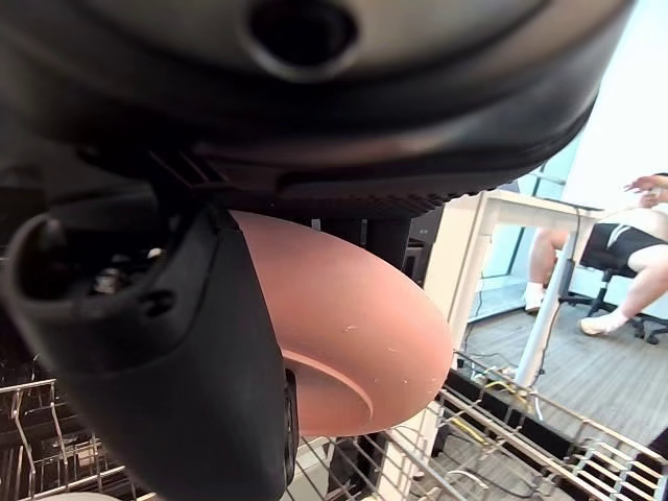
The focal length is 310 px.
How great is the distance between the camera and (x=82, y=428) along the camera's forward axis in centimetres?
27.3

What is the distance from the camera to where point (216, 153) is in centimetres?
5.0

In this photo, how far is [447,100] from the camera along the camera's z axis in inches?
1.85

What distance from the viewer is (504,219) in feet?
2.08

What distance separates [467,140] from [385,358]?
72mm

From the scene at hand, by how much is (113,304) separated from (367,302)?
0.207 ft

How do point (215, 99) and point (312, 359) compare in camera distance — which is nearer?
point (215, 99)

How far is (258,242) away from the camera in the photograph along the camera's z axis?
0.275ft

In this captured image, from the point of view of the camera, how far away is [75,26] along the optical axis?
0.122 ft

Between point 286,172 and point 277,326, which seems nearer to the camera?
point 286,172

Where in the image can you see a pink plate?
[344,334]

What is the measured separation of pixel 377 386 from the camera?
0.11 metres

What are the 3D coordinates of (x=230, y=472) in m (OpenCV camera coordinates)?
(-0.022, 0.045, 0.068)

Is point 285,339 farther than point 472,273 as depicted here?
No

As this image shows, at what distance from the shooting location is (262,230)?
8.5 centimetres

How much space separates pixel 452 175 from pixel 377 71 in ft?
0.09

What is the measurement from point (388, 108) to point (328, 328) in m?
0.06

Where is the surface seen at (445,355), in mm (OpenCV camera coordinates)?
(41, 34, 114)
